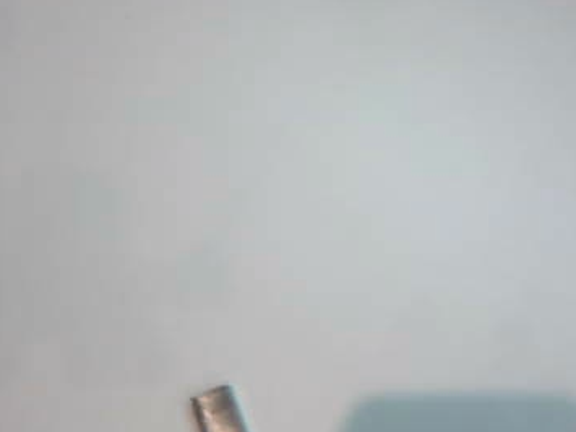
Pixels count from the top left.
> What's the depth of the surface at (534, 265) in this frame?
9.7in
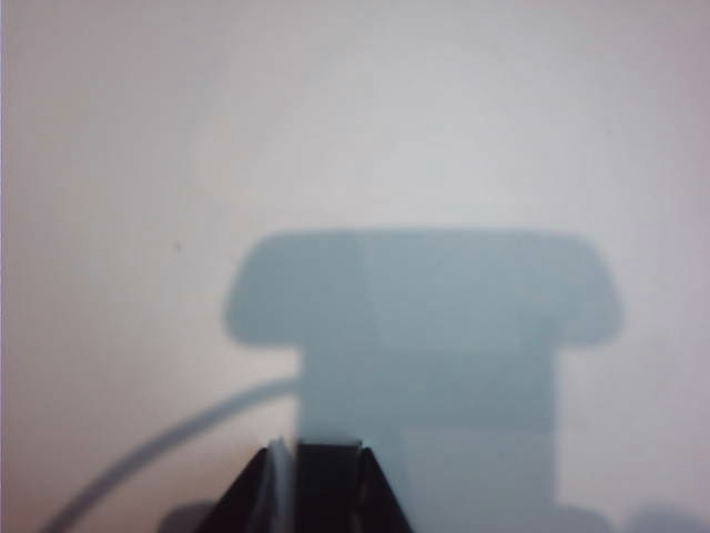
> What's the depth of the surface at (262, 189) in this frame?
4.3in
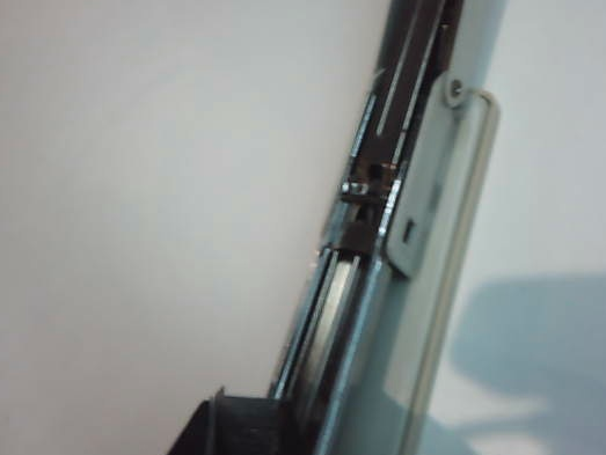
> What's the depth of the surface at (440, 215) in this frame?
5.4in
